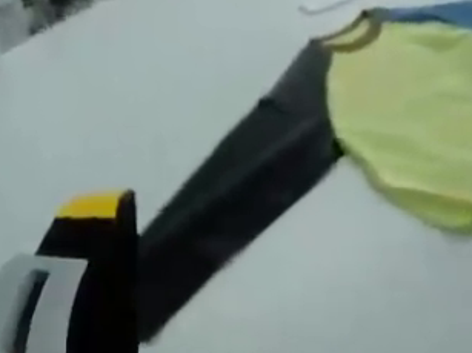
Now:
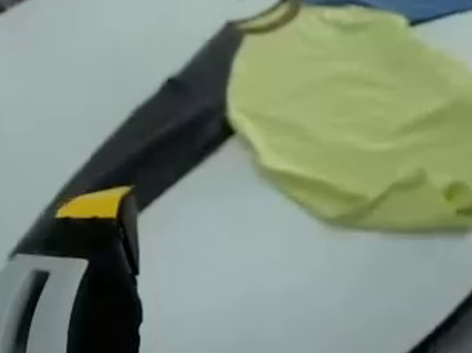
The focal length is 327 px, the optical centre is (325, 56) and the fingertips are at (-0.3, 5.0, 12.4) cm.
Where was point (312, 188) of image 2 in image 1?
[432, 202]
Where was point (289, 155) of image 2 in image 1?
[405, 172]
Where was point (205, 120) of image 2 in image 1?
[313, 141]
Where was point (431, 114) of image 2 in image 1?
out of view
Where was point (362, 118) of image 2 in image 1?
[466, 133]
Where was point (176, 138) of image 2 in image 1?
[286, 160]
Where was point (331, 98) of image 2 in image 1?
[435, 115]
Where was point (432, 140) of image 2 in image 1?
out of view
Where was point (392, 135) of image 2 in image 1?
out of view
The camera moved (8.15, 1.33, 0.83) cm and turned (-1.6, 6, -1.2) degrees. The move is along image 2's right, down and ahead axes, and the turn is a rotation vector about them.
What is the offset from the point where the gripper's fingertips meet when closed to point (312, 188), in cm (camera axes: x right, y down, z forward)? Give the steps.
Match in image 1: (432, 202)
Lens distortion: too large to triangulate
Depth ≈ 27.6 cm
Right of the camera ≈ -1.1 cm
Down from the camera ≈ 11.8 cm
Offset = (right, down, depth) - fingertips = (-1.1, 11.8, 27.6) - (-0.3, 5.0, 12.4) = (-0.8, 6.8, 15.2) cm
Between the fingers? no
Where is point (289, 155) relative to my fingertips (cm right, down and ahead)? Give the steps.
Match in image 1: (405, 172)
Lens distortion: too large to triangulate
Depth ≈ 30.8 cm
Right of the camera ≈ -3.4 cm
Down from the camera ≈ 9.7 cm
Offset = (right, down, depth) - fingertips = (-3.4, 9.7, 30.8) - (-0.3, 5.0, 12.4) = (-3.1, 4.7, 18.4) cm
Between the fingers? no
